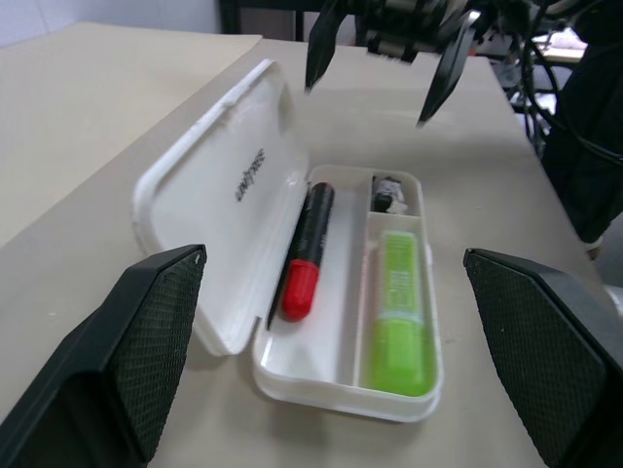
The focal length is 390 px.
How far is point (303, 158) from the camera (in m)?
0.29
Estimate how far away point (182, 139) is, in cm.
13.9
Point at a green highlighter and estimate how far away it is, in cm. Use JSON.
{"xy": [399, 312], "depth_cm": 18.6}
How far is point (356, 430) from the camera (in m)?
0.16
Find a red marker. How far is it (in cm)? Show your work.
Location: (307, 252)
Endpoints: (295, 249), (322, 254)
Size in pixels = √((322 − 295)² + (254 − 249)²) = 27 px
Real size ≈ 1.5 cm
Depth = focal length × real size / size in pixels = 390 × 1.5 / 27 = 21.7 cm
